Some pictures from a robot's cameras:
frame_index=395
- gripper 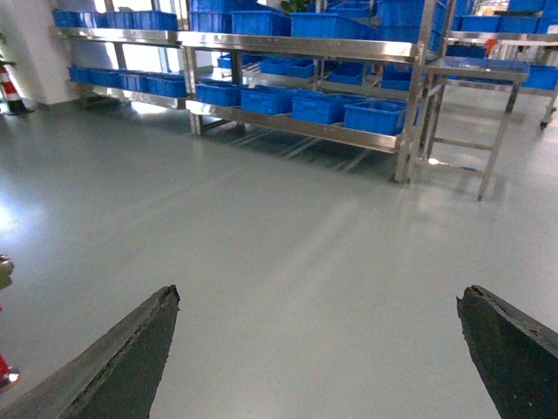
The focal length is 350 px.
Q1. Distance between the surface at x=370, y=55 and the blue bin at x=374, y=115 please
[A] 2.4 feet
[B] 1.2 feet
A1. [B]

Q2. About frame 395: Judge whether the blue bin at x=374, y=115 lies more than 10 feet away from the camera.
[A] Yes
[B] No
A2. [B]

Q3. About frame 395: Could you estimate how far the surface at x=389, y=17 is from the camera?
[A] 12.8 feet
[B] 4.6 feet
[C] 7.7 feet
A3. [C]

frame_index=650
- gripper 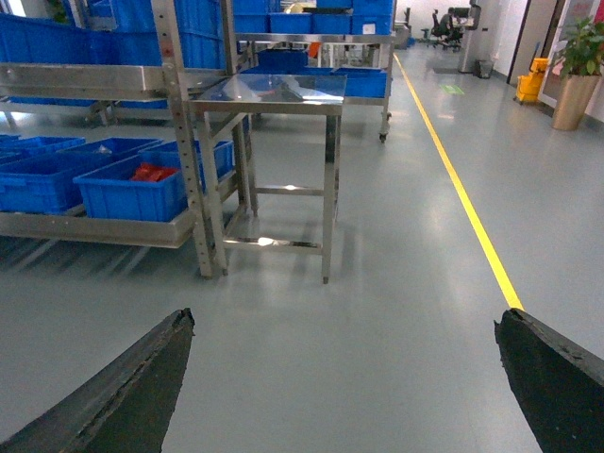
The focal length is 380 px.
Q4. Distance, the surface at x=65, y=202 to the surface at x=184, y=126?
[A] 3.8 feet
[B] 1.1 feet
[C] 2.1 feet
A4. [C]

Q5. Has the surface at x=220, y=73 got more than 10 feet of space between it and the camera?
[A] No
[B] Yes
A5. [A]

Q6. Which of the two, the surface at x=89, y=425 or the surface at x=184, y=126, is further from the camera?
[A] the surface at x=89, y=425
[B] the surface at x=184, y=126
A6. [B]

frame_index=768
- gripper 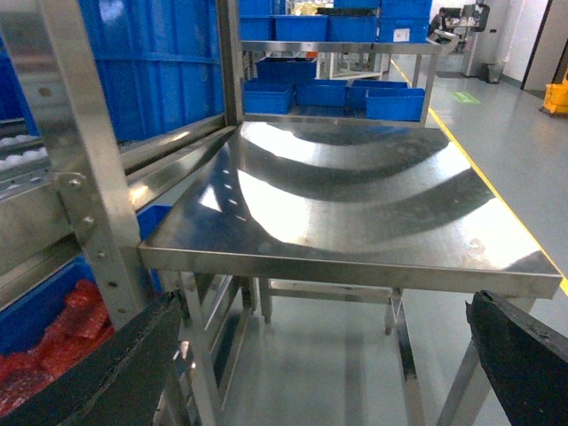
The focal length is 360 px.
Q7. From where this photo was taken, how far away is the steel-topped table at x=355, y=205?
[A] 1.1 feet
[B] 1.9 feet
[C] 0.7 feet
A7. [B]

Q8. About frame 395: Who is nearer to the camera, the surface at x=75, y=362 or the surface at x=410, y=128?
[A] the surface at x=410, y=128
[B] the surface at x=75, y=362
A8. [B]

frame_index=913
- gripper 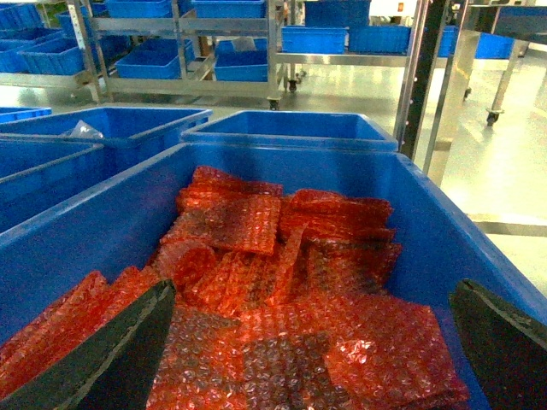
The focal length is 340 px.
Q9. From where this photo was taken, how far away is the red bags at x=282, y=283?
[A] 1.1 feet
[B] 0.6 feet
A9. [A]

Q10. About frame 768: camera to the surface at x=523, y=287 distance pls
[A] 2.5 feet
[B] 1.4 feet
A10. [B]

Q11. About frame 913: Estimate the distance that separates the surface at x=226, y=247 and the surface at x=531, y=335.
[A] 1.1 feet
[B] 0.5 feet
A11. [A]

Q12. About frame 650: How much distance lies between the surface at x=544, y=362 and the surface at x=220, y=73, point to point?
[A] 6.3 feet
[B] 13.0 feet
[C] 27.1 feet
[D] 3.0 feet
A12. [A]

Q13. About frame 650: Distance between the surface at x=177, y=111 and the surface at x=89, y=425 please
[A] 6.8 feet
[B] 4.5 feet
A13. [B]

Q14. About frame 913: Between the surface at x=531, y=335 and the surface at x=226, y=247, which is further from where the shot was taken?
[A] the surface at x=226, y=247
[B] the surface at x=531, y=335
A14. [A]

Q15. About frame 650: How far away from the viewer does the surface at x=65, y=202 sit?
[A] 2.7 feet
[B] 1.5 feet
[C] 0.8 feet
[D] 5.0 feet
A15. [D]

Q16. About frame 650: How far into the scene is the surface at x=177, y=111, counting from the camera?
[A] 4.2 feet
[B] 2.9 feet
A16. [A]

